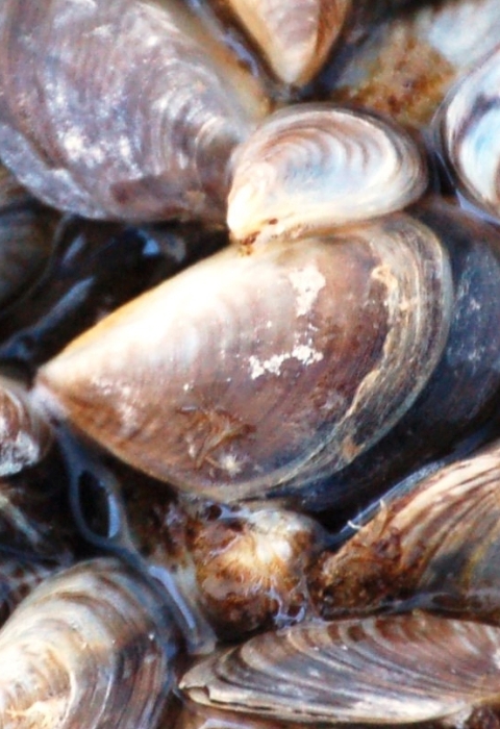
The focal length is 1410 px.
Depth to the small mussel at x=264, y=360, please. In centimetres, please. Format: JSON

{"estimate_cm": 9.2}

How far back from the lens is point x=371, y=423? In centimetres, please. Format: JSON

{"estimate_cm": 9.4}

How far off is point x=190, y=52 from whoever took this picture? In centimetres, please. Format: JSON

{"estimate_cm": 10.1}

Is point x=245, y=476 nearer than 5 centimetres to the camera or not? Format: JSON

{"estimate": false}

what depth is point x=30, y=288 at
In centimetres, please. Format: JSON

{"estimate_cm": 10.7}

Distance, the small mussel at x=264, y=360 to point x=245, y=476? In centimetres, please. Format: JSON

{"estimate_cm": 0.9}

